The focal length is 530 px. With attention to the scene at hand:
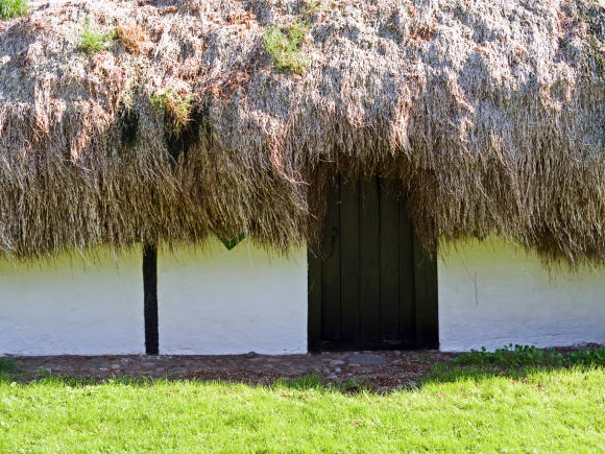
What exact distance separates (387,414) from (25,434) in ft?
7.46

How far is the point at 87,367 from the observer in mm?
4485

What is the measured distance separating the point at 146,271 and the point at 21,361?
1305 millimetres

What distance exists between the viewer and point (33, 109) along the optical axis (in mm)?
4382

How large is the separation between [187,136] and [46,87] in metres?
1.30

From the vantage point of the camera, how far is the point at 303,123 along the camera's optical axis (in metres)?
4.34

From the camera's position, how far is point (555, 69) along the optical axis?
448cm

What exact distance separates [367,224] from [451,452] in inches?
93.7

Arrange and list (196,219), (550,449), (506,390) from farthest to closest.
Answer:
(196,219)
(506,390)
(550,449)

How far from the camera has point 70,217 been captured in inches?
175

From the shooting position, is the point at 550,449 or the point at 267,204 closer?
the point at 550,449

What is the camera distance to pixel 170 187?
4.35 metres

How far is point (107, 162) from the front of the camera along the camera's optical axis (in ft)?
14.2

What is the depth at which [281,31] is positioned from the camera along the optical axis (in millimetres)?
4901

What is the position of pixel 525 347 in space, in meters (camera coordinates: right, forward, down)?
(1.97, 4.71, 1.06)

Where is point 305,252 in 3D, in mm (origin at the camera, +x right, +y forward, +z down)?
(24, 4852, 229)

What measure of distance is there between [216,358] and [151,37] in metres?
3.06

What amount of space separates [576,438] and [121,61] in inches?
177

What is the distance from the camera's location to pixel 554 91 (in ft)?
14.5

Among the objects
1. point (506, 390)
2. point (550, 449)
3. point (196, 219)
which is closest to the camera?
point (550, 449)

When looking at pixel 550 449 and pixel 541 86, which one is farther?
pixel 541 86

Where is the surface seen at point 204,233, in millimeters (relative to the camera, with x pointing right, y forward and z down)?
(-855, 4651, 55)

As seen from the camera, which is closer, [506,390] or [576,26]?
[506,390]
